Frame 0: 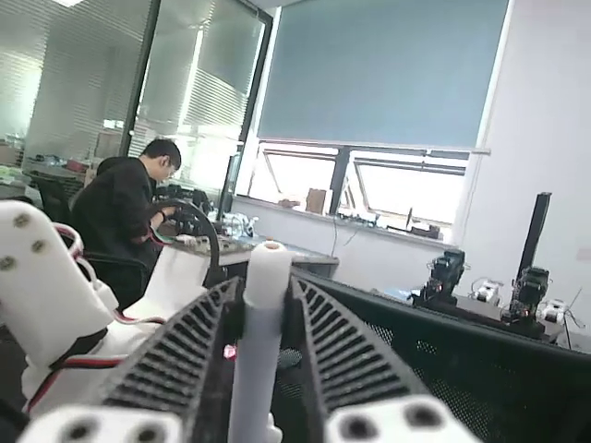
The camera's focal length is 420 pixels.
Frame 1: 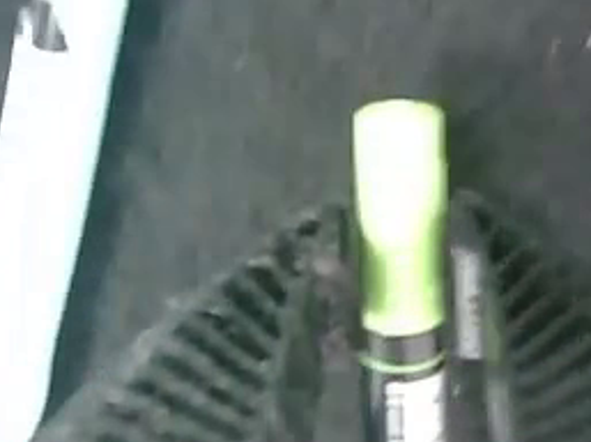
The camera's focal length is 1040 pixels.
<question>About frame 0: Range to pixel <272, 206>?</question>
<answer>around 263 cm</answer>
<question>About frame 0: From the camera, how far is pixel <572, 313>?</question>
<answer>around 148 cm</answer>
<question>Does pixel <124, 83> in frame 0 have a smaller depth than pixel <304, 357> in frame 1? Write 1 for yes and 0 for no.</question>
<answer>0</answer>
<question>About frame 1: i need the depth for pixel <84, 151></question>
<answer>around 14 cm</answer>
